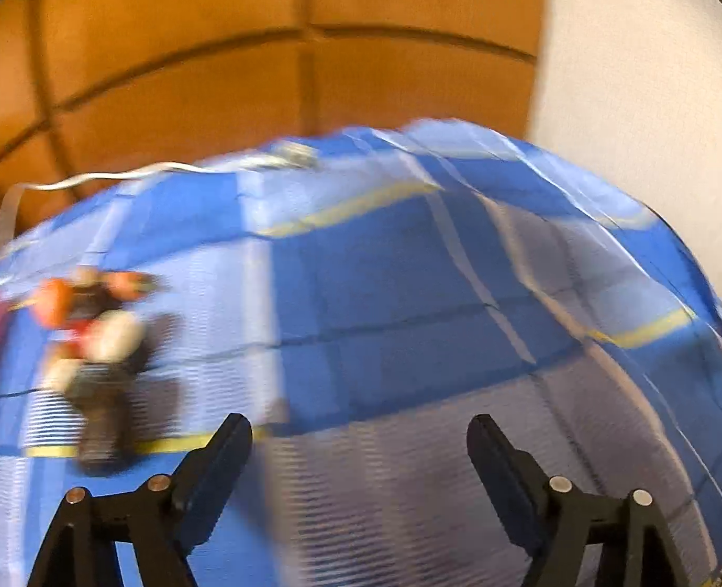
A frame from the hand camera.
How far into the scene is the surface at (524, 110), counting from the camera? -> The surface at (524, 110) sits about 46 cm away.
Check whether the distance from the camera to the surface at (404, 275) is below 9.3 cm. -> No.
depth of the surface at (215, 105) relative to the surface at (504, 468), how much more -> Approximately 27 cm.
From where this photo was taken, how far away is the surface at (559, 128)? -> Around 42 cm.
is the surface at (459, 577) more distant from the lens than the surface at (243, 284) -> No.
